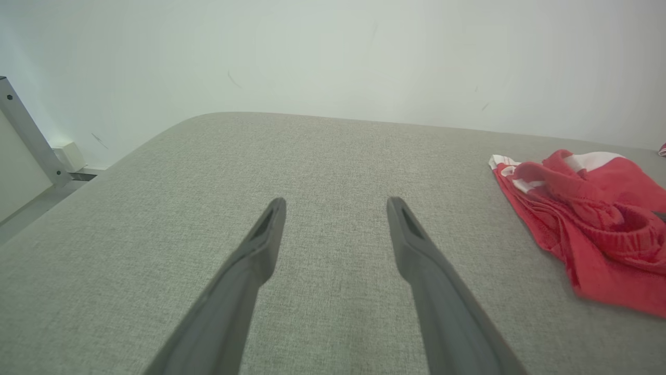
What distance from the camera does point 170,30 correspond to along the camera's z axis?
543 millimetres

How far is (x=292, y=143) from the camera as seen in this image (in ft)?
1.150

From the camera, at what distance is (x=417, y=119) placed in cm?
61.0

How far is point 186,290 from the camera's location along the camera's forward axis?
7.14 inches

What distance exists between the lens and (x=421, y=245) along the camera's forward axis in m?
0.082

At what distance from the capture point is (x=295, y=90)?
0.601m

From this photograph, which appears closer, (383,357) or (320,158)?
(383,357)

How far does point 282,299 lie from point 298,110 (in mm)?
537

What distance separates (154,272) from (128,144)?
2.443 ft

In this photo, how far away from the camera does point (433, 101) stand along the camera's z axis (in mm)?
584

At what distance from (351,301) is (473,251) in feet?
0.370

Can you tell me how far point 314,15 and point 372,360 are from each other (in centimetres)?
60.3

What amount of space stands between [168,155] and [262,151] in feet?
0.418

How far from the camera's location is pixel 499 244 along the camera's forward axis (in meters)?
0.214

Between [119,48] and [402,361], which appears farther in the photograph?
[119,48]

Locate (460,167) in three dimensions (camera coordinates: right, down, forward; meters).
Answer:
(0.156, -0.039, 0.305)

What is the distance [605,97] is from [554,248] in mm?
606

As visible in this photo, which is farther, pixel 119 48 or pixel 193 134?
pixel 119 48

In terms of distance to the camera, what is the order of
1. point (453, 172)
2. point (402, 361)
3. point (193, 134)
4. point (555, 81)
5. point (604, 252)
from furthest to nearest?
point (555, 81), point (193, 134), point (453, 172), point (604, 252), point (402, 361)

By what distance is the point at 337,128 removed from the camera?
0.402 meters

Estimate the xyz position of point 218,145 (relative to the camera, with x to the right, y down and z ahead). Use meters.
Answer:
(-0.160, -0.075, 0.349)

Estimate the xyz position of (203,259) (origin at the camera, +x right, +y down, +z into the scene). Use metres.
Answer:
(-0.105, 0.049, 0.201)

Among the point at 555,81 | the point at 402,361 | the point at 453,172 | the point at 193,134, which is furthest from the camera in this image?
the point at 555,81
